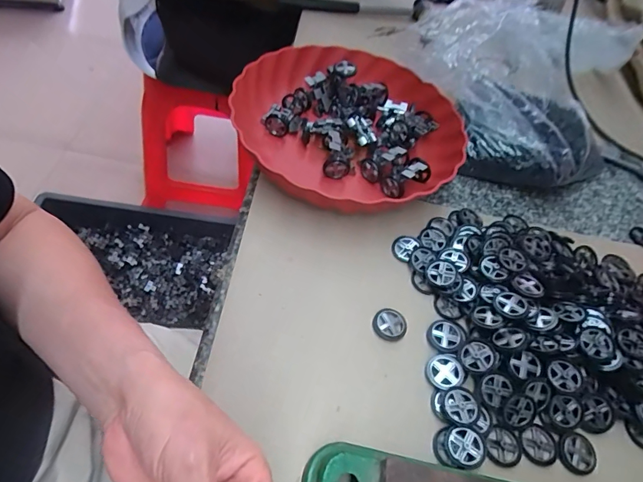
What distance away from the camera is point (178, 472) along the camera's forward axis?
0.622 ft

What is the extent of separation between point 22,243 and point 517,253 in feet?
1.343

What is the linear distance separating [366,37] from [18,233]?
55.5 cm

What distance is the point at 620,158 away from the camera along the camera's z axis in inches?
21.72

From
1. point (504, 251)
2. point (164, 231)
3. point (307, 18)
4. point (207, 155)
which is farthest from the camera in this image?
point (207, 155)

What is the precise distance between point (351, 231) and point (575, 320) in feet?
0.660

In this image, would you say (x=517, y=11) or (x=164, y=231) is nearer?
(x=517, y=11)

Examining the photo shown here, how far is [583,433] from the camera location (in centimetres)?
33.0

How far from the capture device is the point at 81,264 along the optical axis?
1.008ft

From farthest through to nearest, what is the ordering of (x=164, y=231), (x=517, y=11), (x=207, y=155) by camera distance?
(x=207, y=155)
(x=164, y=231)
(x=517, y=11)

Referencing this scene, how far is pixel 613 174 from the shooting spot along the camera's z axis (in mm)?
541

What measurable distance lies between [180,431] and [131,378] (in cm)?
4.9

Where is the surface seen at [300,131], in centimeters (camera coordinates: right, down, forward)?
(-2.5, -12.4, 46.5)

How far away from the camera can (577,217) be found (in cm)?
48.2

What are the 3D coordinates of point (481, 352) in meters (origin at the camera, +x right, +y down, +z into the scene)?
(0.126, 0.087, 0.340)

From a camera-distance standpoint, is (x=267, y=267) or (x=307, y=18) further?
(x=307, y=18)

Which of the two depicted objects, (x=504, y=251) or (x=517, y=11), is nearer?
(x=504, y=251)

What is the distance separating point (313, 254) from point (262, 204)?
74 mm

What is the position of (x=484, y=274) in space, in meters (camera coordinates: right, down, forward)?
(0.144, 0.029, 0.383)

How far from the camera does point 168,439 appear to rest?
7.81 inches

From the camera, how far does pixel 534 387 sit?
0.328 meters

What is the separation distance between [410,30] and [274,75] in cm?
15.9

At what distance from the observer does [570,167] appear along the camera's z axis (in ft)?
1.489
